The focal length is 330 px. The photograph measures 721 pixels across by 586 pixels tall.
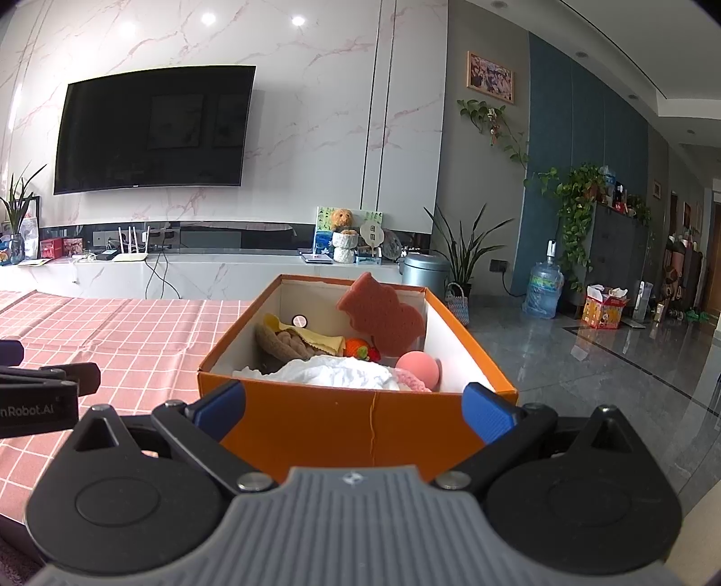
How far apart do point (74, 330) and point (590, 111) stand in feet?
11.888

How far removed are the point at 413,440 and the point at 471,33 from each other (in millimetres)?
2687

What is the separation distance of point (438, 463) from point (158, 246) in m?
1.940

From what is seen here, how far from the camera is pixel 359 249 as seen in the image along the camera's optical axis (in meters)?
1.898

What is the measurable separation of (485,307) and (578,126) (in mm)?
1862

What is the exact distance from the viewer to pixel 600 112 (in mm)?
2185

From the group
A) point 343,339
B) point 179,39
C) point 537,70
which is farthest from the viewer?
point 537,70

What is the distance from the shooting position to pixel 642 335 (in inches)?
78.93

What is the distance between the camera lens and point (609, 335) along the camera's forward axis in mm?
1970

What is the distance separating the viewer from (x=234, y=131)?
1.536 metres

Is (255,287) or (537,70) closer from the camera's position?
(255,287)

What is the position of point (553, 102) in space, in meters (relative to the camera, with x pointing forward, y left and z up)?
(2.046, -1.618, 1.635)

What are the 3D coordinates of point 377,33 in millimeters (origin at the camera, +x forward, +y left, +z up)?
(1622, -145, 1690)

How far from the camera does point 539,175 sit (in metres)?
2.128

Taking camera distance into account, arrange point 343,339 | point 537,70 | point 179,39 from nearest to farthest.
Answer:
point 343,339 < point 179,39 < point 537,70

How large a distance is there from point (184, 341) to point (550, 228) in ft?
8.725

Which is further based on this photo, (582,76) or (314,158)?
(582,76)

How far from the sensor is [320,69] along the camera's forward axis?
1625mm

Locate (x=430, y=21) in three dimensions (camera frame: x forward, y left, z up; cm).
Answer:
(166.0, -51.5, 190.8)

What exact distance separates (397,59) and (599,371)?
216.2 centimetres

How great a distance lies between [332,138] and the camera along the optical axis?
177.8 cm

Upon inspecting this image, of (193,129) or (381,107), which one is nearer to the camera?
(193,129)

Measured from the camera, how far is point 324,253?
1.923 metres
